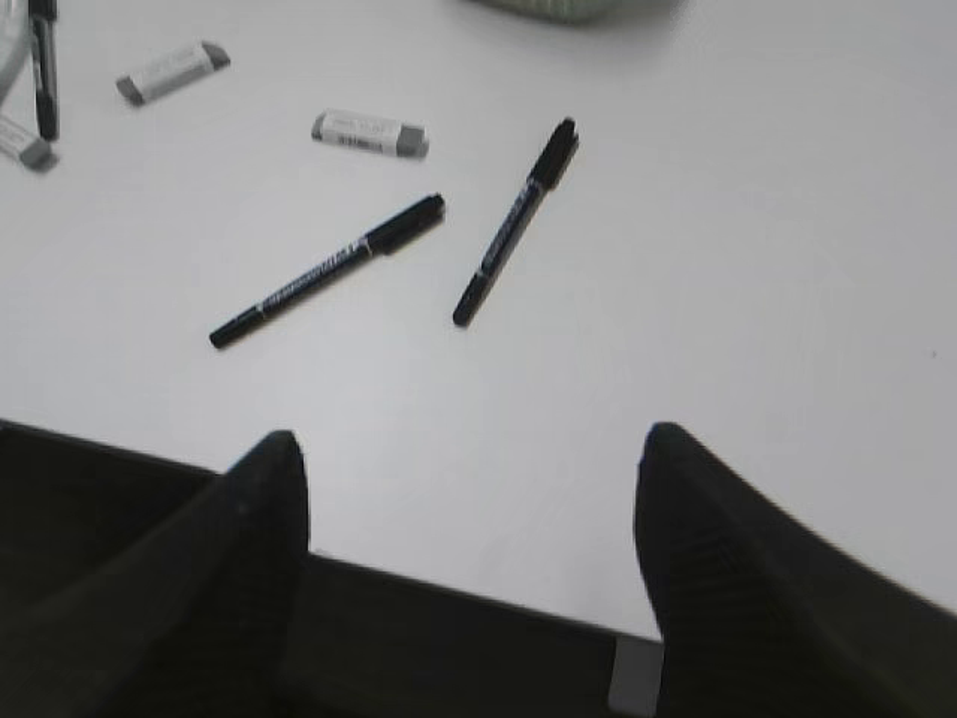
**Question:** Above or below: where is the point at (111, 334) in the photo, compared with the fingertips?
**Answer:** Above

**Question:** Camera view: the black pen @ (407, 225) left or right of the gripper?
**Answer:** Left

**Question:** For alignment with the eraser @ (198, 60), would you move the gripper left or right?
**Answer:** Left

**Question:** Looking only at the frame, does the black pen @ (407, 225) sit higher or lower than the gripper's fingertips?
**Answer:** Higher

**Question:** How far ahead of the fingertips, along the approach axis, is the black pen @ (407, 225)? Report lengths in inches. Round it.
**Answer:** 11 in

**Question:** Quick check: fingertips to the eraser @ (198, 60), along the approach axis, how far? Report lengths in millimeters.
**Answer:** 364 mm

